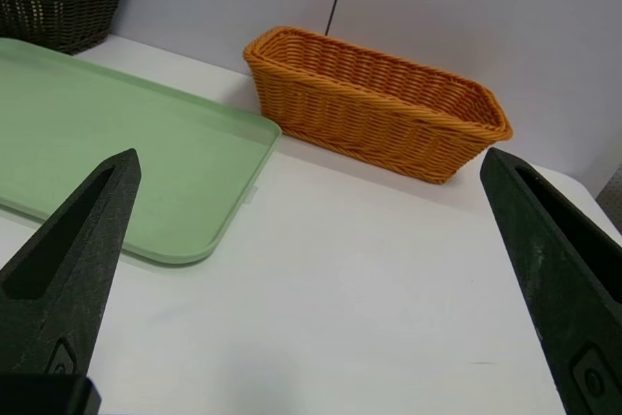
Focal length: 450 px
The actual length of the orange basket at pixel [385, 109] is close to 25.5 centimeters.
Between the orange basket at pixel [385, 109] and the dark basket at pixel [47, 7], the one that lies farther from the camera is the dark basket.
